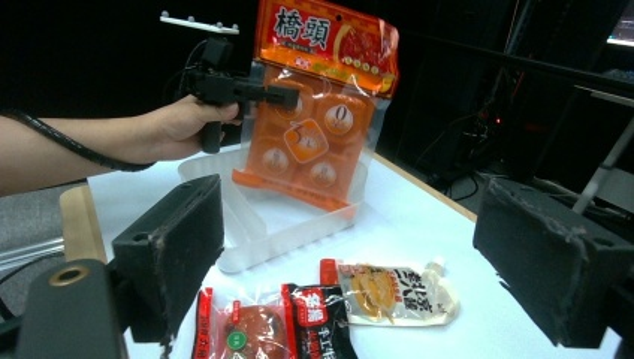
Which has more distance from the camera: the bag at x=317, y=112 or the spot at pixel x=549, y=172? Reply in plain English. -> It's the spot at pixel x=549, y=172.
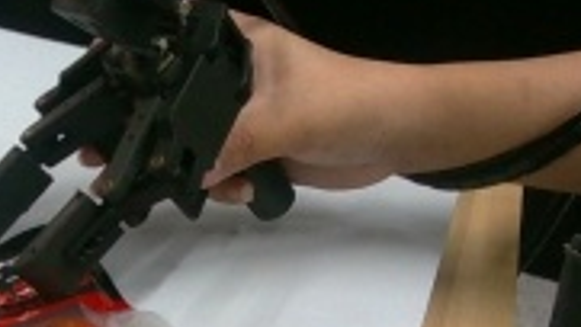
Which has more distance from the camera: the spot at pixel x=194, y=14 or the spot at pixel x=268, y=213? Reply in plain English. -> It's the spot at pixel x=268, y=213.
